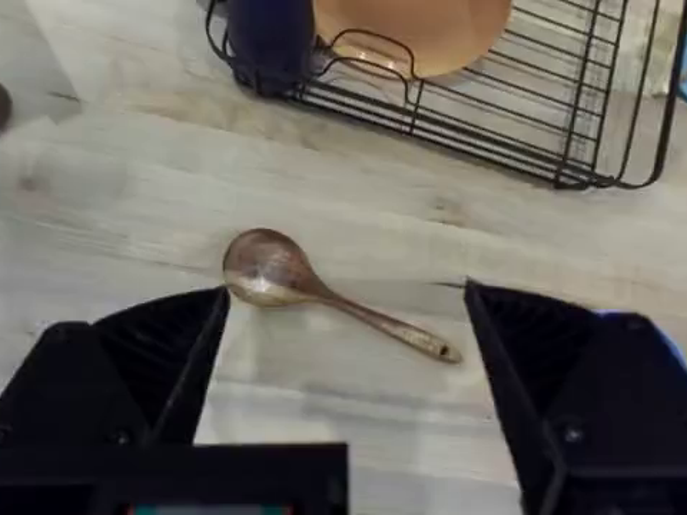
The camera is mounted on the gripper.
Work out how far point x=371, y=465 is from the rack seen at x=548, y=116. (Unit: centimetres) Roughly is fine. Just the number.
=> 39
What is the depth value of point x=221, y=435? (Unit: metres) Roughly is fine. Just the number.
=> 0.47
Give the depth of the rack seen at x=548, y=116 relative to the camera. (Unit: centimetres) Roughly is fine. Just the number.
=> 55
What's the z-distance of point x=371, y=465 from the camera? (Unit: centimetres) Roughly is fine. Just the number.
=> 49
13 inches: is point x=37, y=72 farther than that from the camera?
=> yes
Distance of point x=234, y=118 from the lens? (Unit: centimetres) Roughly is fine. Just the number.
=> 49
